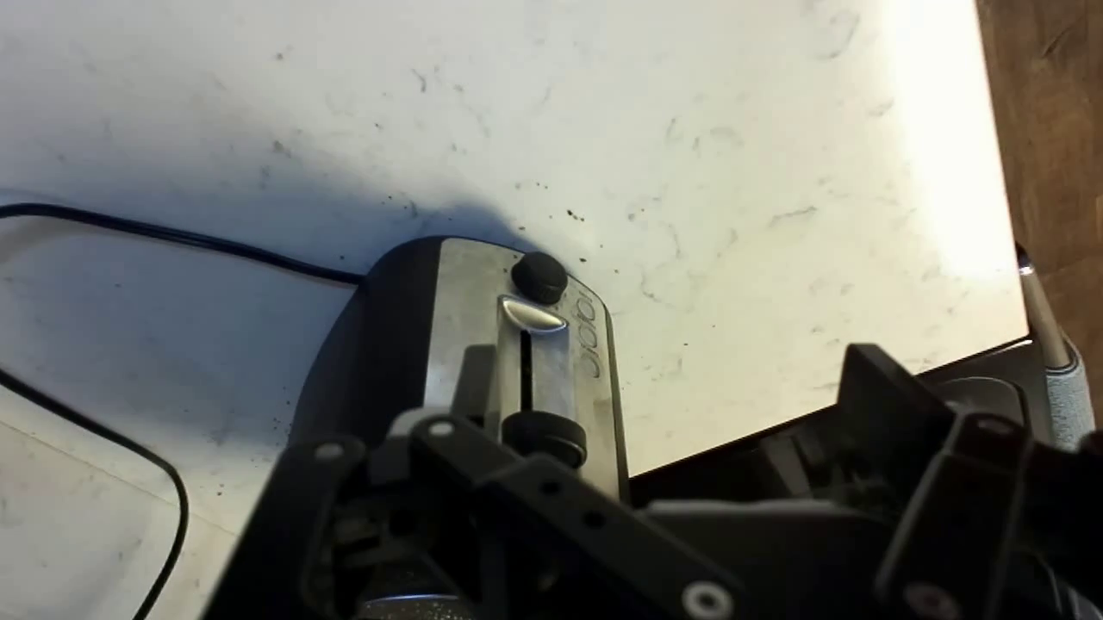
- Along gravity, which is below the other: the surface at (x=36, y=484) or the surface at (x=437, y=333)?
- the surface at (x=36, y=484)
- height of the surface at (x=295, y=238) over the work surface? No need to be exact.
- about 0.00 meters
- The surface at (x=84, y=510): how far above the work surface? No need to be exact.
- about 0.03 meters
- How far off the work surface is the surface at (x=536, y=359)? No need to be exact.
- about 0.08 meters
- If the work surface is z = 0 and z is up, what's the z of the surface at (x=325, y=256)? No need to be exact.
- about 0.00 meters
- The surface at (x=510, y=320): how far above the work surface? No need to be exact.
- about 0.06 meters
